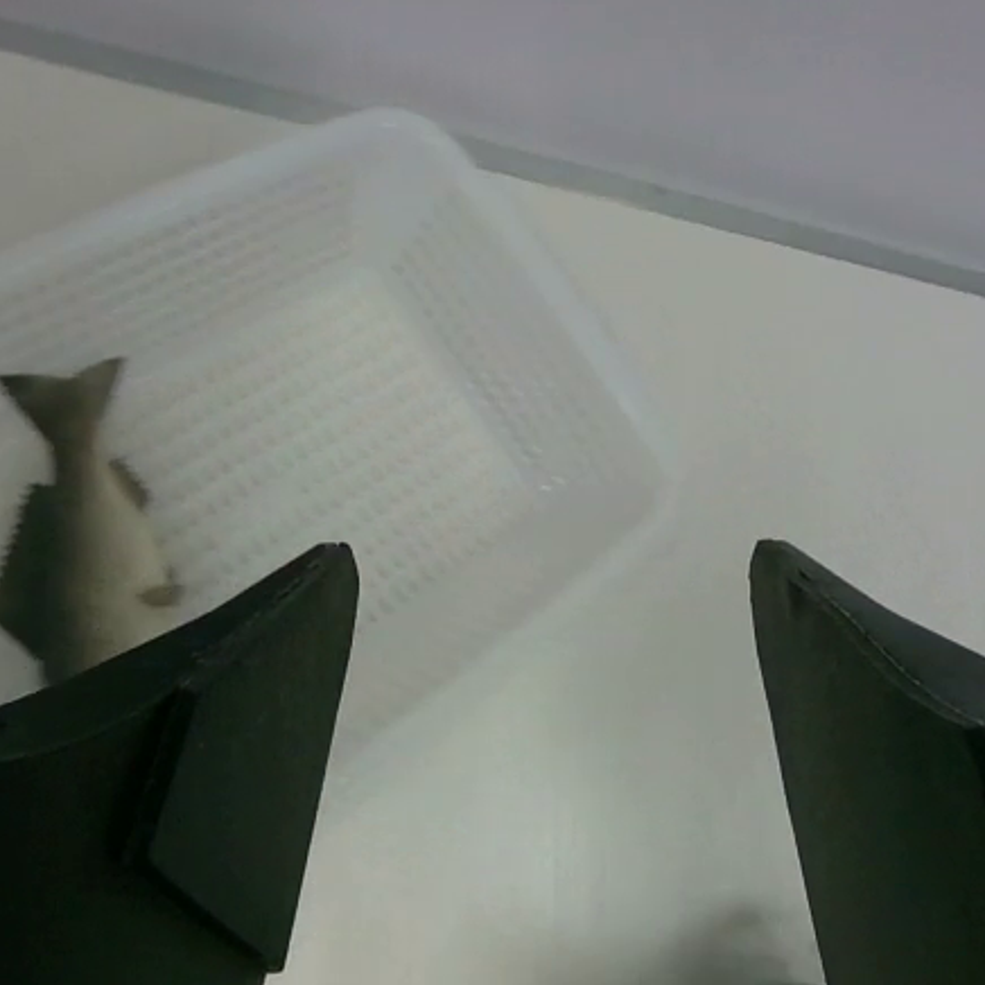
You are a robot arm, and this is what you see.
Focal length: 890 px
1. What distance separates the white basket at (491, 428) from the camera? In millimeters, please.
517
2. Determine whether the grey-brown fish at (77, 552) is positioned to the right of the gripper in the frame.
No.
3. What is the remaining forward travel for the fingers to reach the grey-brown fish at (77, 552)? In millimeters, please.
141
4. is the white basket at (491, 428) on the gripper's right side
No.
